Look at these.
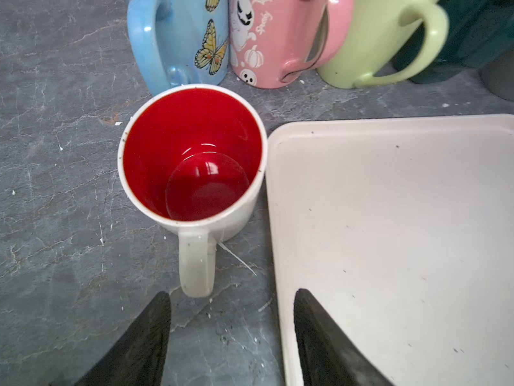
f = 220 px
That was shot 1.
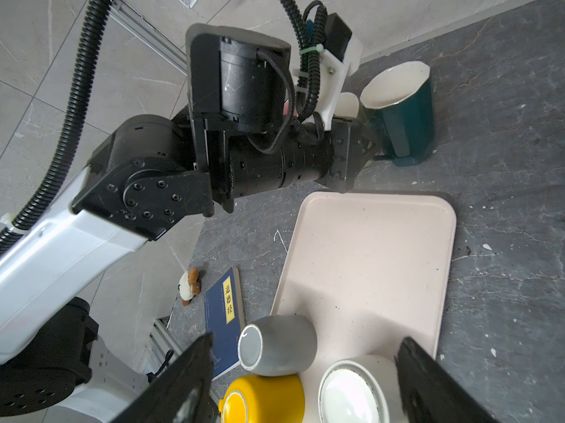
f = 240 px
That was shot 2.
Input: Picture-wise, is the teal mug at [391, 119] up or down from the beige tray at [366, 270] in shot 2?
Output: Up
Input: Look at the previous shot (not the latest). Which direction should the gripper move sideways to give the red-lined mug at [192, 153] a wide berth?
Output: Right
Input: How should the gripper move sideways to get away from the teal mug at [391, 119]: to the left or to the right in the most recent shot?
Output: Left
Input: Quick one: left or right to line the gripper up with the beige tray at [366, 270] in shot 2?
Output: Right
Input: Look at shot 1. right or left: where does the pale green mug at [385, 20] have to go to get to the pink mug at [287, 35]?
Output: Left
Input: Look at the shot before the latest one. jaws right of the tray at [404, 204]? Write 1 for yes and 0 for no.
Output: 0
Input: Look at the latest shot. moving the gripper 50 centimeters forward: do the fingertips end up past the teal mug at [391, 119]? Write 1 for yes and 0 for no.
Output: 1
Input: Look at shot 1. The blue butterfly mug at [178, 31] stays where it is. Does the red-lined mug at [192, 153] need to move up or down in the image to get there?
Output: Up
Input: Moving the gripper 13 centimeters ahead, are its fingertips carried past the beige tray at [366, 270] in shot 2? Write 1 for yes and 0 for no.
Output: 0
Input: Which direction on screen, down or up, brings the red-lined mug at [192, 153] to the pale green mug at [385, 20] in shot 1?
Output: Up
